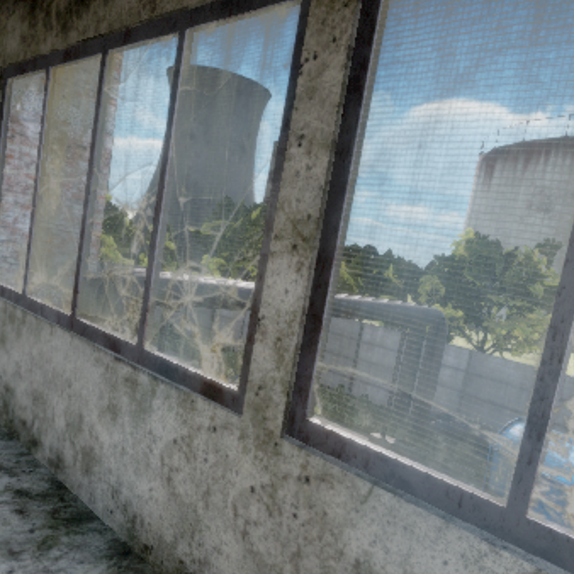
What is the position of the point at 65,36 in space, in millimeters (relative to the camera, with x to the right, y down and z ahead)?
(-1230, -1380, 3240)

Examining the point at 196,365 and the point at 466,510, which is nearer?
the point at 466,510

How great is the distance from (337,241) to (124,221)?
139ft

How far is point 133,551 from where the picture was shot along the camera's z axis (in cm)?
236

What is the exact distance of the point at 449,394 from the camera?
74.5ft

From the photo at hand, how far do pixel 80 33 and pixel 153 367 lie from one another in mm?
1913

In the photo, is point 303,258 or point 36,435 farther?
point 36,435

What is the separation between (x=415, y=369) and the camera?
61.3ft

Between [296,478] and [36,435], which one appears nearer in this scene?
[296,478]

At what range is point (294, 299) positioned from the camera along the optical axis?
180 cm

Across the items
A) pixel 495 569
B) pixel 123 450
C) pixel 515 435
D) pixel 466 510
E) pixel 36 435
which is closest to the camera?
pixel 495 569

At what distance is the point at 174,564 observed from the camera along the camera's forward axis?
215 centimetres

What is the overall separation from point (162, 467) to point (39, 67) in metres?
2.65

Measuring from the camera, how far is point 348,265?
34.1 metres

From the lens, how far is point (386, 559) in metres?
1.45

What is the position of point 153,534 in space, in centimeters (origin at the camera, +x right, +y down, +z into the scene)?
(-57, 107, 226)

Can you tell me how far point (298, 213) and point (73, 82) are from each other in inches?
413

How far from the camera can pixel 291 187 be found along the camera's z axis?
1.86 meters

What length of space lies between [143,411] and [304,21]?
5.48 ft

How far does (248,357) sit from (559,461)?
13550 millimetres

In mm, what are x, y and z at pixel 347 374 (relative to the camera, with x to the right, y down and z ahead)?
(3053, 4459, 26660)

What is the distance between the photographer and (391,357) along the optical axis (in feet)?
81.8

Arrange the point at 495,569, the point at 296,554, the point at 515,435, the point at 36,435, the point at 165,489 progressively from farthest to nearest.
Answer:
the point at 515,435
the point at 36,435
the point at 165,489
the point at 296,554
the point at 495,569
